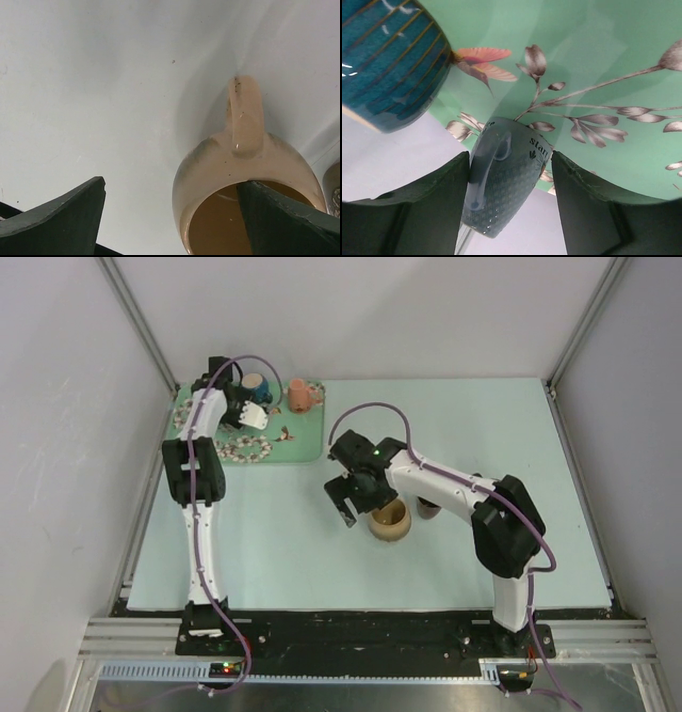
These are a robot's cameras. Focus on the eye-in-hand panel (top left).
1. Is the tan mug at column 220, row 177 inside 1.4 cm of the manipulator's finger tips? Return JSON.
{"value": false}
